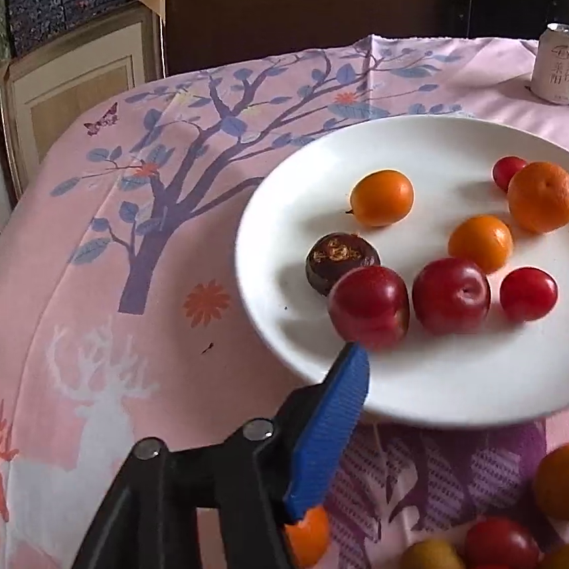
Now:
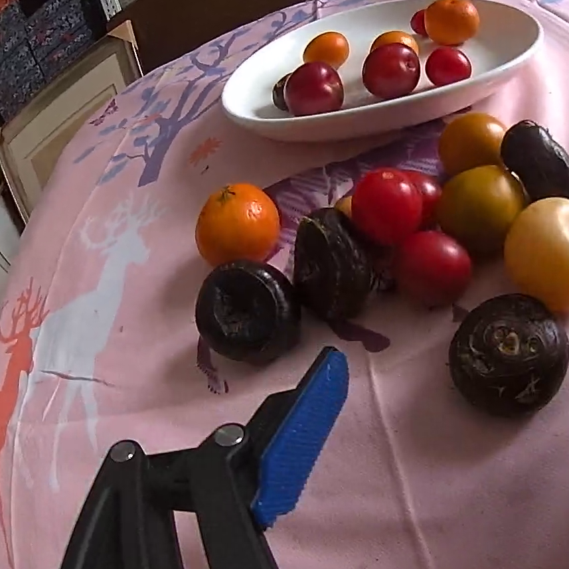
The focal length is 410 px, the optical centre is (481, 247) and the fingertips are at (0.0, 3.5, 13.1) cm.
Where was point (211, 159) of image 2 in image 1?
[215, 329]
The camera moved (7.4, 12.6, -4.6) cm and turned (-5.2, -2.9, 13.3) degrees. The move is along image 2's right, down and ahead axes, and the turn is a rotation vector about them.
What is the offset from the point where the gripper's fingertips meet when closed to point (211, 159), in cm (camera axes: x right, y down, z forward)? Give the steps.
Same point in image 1: (215, 329)
Lens distortion: too large to triangulate
Depth by eye ≈ 25.4 cm
Right of the camera ≈ -20.3 cm
Down from the camera ≈ -6.7 cm
Offset = (right, down, depth) − fingertips = (-20.3, -6.7, 25.4) − (0.0, 3.5, 13.1) = (-20.3, -10.2, 12.3) cm
Would the fingertips close on that exact spot? no
